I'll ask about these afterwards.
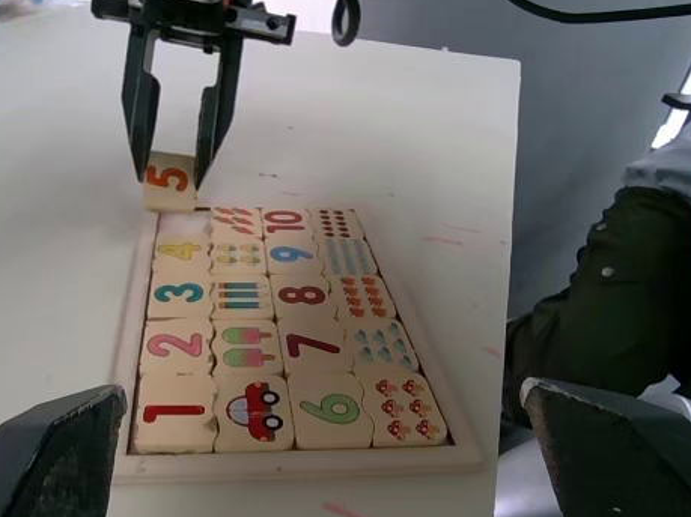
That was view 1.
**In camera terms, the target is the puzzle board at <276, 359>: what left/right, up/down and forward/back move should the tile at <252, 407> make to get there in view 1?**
Right by 0.9 centimeters / up by 1.7 centimeters / forward by 2.2 centimeters

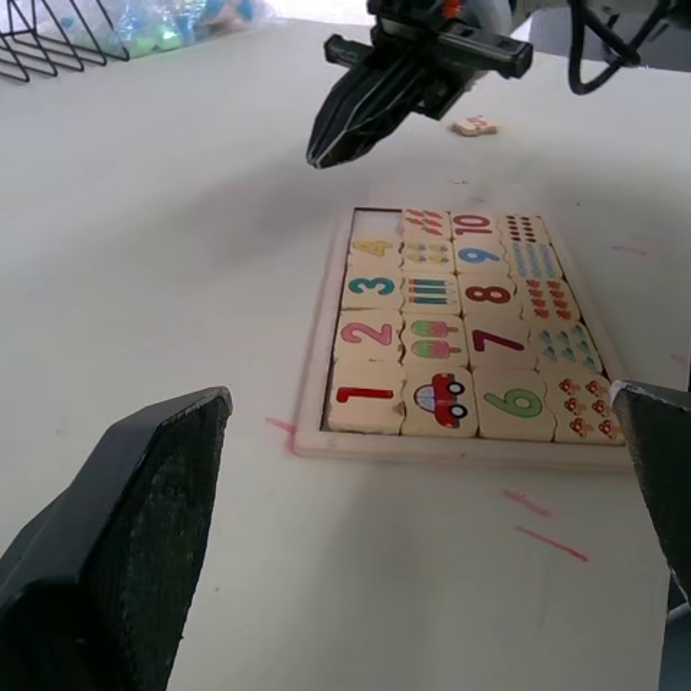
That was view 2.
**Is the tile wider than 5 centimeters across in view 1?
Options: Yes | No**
No

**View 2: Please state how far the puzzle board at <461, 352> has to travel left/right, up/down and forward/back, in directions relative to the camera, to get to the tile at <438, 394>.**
Left by 1.2 centimeters / down by 1.6 centimeters / back by 2.2 centimeters

